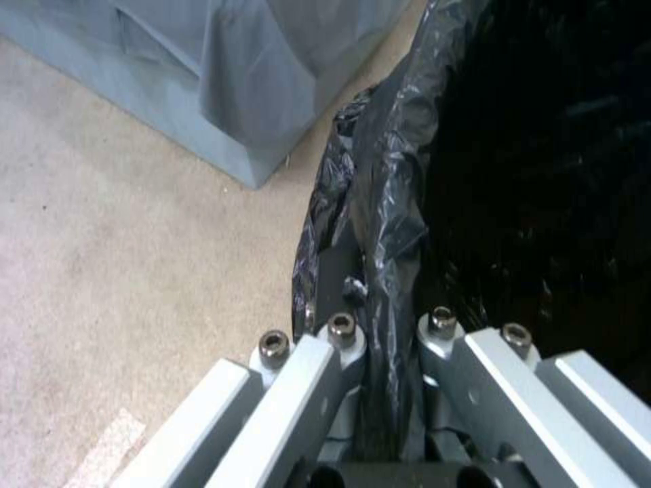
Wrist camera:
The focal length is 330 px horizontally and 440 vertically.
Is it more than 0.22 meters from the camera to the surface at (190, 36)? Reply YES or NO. YES
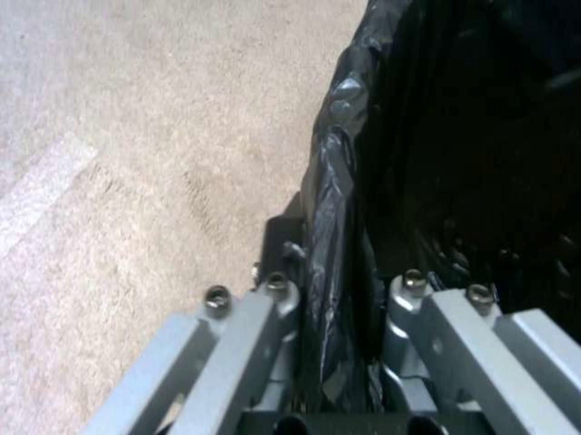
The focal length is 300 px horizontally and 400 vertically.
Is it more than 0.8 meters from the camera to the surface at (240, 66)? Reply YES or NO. NO
